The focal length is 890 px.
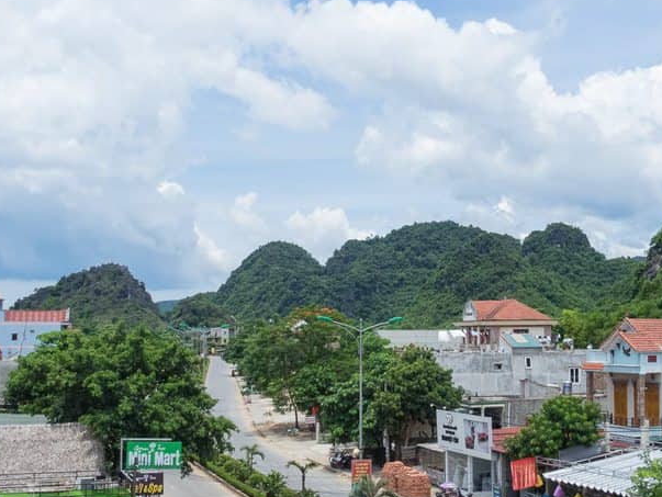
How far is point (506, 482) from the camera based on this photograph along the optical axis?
35.3 meters

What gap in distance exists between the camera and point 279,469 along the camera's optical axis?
4805 centimetres

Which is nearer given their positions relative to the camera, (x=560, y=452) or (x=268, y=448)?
(x=560, y=452)

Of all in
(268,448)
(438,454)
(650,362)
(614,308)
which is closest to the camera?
(650,362)

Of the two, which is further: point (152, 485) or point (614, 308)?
point (614, 308)

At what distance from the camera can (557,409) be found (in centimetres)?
3132

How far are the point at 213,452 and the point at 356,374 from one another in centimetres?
2090

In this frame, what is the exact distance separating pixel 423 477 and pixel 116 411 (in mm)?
15365

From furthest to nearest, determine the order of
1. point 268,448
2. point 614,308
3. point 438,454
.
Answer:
1. point 614,308
2. point 268,448
3. point 438,454

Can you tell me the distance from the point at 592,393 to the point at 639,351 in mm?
3613

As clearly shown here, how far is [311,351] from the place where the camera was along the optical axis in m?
61.4

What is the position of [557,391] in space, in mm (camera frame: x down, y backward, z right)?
(7104, -43639, 11263)

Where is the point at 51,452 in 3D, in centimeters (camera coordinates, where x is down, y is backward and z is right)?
(641, -2825, -874)

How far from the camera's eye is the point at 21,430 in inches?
1114

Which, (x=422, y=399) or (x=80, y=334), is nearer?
(x=80, y=334)

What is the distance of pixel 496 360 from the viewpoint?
5224 centimetres

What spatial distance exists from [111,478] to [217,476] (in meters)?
16.6

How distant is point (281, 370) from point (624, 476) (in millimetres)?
37383

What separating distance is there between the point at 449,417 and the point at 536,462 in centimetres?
775

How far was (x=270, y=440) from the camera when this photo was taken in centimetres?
6013

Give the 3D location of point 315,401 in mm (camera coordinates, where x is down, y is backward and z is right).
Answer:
(9671, -56276, -948)

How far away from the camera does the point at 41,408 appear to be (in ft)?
104

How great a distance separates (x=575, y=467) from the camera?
93.1 feet
